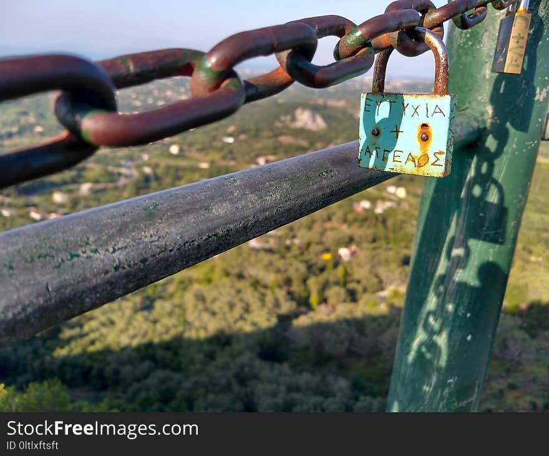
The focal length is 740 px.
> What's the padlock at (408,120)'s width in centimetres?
About 4.1 centimetres.
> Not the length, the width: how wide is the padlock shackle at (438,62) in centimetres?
3.2 centimetres, roughly.
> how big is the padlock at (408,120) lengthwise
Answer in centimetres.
Somewhere around 6.3 centimetres.
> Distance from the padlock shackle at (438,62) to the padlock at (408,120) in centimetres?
~2.8 centimetres
